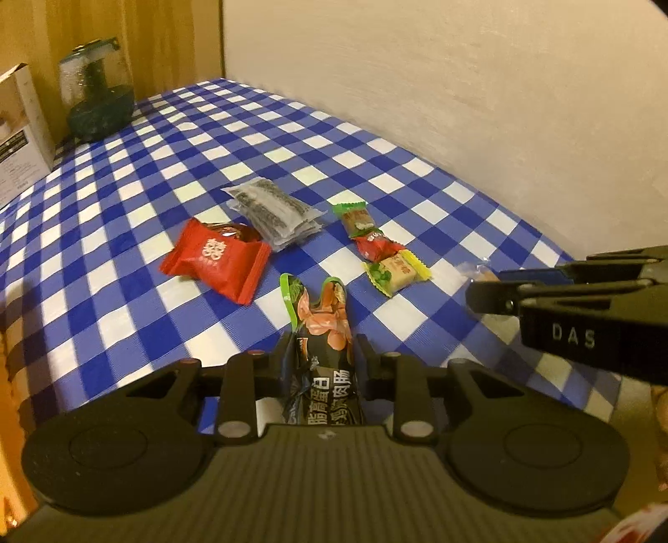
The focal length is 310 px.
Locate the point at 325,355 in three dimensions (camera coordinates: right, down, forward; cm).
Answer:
(0.0, 4.1, 13.8)

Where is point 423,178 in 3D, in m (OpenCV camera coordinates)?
(0.104, -0.092, 0.313)

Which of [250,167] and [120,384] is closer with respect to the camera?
[120,384]

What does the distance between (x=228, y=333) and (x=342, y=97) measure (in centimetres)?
35.0

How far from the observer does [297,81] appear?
0.43 m

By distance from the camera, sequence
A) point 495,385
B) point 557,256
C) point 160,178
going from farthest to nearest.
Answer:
point 160,178 → point 557,256 → point 495,385

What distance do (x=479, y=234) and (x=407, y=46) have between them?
22.1 cm

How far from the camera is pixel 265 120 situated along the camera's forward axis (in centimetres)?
40.0

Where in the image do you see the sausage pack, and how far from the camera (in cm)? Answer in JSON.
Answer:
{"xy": [324, 347], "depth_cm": 14.0}

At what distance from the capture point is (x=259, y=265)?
0.21 m

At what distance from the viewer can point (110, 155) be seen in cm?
34.2

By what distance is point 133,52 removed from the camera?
398mm

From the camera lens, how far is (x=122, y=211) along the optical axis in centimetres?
26.1

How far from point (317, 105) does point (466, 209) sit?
28.2 centimetres

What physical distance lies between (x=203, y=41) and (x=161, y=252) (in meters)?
0.53

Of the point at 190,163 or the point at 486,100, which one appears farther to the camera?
the point at 190,163

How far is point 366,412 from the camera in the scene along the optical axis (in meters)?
0.15

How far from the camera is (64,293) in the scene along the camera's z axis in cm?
19.3
